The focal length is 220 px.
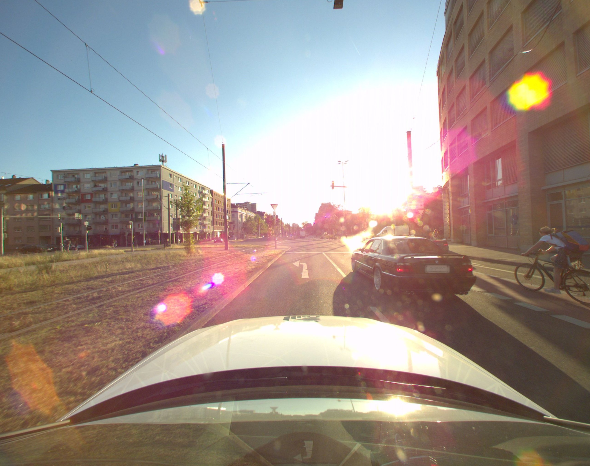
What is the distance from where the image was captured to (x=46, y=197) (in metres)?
61.4

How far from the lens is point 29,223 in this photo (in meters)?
61.8

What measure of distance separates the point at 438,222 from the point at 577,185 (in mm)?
64093

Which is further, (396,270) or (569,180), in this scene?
(569,180)

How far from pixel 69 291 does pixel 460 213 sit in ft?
95.4

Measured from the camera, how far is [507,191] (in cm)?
1531

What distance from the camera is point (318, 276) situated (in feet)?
25.1

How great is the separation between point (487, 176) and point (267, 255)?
60.6 feet

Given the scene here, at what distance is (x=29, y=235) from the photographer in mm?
61748

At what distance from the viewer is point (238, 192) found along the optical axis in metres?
23.6

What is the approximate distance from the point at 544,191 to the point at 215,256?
68.6ft

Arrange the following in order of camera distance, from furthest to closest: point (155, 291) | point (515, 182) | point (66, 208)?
1. point (66, 208)
2. point (515, 182)
3. point (155, 291)

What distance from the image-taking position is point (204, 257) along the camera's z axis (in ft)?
52.5

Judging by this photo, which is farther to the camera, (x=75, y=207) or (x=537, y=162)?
(x=75, y=207)

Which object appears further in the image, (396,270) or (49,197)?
(49,197)

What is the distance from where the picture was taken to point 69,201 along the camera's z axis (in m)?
60.0

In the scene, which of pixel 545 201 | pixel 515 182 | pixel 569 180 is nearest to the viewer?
pixel 569 180

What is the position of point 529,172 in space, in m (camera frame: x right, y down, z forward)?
(13.48, -3.43, 12.53)

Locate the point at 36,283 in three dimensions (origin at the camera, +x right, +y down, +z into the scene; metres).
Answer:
(-9.78, 1.90, 8.57)

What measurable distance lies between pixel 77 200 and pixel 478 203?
84.5 meters

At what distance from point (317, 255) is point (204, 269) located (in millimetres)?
7473

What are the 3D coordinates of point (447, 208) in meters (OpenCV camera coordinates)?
(19.43, -3.12, 27.93)

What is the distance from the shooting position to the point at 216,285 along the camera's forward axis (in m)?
6.29
